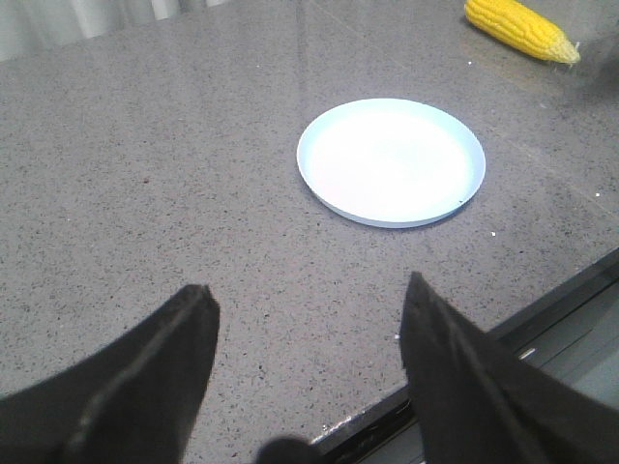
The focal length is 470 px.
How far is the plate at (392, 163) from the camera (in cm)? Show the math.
Physical size ~ 17.9 cm
Edge pixels: (298, 163), (485, 163)
Apparent size = 485 - 298 = 187 px
Distance from the camera = focal length * physical size / apparent size = 470 * 17.9 / 187 = 45.0 cm
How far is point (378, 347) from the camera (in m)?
0.347
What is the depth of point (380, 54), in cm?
62.9
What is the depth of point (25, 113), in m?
0.562
